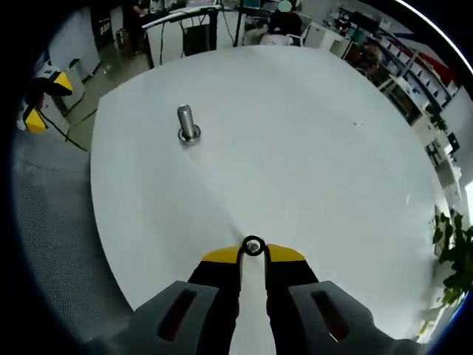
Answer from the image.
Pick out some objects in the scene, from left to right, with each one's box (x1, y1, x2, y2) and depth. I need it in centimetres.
1. white desk: [91, 46, 440, 354]; 22.6 cm
2. silver metal bolt: [177, 105, 201, 144]; 21.4 cm
3. metal washer: [178, 124, 201, 145]; 22.2 cm

